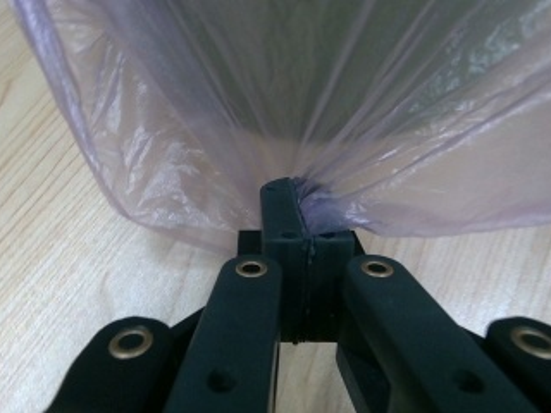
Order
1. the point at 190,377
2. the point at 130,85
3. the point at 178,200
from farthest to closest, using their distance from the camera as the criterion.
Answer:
the point at 130,85 > the point at 178,200 > the point at 190,377

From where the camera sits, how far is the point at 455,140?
11.9cm

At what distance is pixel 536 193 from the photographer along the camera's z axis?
0.105 meters

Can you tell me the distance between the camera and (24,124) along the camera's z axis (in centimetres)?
14.7

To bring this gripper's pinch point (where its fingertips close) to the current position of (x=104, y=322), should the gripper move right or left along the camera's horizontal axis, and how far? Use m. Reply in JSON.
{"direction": "left", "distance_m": 0.057}

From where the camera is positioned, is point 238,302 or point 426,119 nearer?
point 238,302

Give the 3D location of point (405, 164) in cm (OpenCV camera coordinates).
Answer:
(3.9, -1.3, 11.5)

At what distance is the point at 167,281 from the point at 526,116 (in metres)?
0.126

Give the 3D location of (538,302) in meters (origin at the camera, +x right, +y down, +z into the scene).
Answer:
(0.075, 0.027, 0.108)

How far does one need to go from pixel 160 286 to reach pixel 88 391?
66 millimetres

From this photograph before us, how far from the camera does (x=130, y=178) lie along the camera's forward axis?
12.0 cm

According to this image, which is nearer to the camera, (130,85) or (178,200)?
(178,200)

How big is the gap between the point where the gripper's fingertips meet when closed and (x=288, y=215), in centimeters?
2.6

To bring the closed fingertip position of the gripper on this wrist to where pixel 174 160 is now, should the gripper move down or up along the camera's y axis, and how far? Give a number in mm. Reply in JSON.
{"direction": "up", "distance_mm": 23}

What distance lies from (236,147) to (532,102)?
9.9cm

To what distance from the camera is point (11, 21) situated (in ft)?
0.581

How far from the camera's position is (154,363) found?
0.054 m

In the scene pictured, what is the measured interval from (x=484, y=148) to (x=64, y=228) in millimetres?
139

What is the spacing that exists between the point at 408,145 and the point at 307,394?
80mm

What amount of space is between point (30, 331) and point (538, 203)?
0.495ft

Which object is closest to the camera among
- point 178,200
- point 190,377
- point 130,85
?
point 190,377

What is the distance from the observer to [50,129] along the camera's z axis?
0.474 ft

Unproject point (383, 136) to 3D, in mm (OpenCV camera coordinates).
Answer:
(35, -22, 122)

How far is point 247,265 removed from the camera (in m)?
0.075

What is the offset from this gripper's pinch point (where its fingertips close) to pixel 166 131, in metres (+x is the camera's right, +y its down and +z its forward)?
(-0.044, -0.034, 0.016)

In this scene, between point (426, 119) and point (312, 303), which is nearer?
point (312, 303)

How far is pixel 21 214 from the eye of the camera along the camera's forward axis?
128mm
